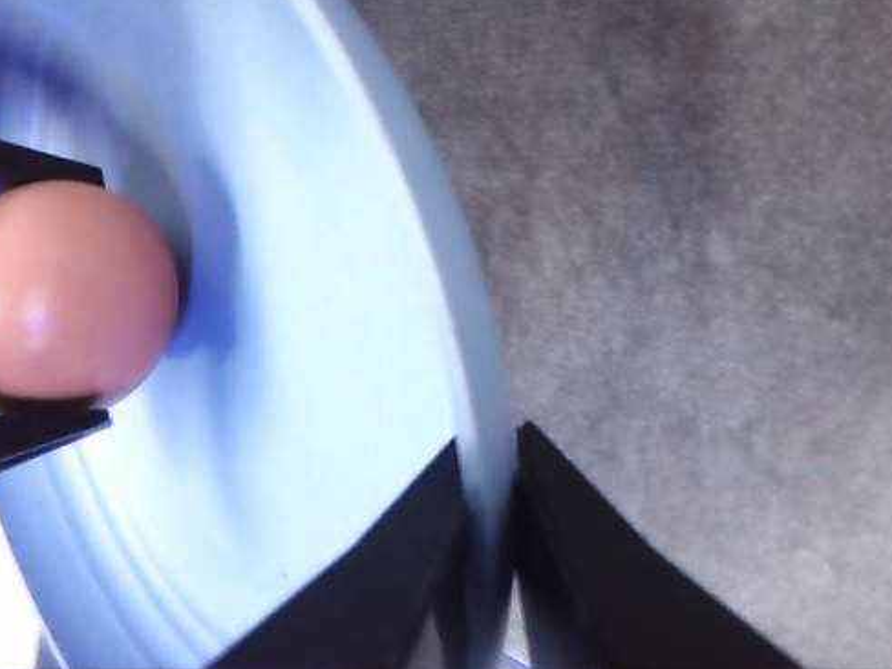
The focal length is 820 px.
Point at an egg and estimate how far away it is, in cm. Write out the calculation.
Location: (55, 293)
Endpoints: (50, 181), (58, 400)
Span in pixels = sqrt((58 - 50)^2 + (400 - 181)^2) = 219 px
Actual span ≈ 4.5 cm
Depth = focal length * actual span / span in pixels = 820 * 4.5 / 219 = 16.8 cm
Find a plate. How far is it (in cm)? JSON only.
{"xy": [125, 19], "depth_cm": 17.1}
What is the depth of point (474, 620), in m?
0.097
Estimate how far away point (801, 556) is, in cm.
18.8
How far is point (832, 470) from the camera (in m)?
0.183
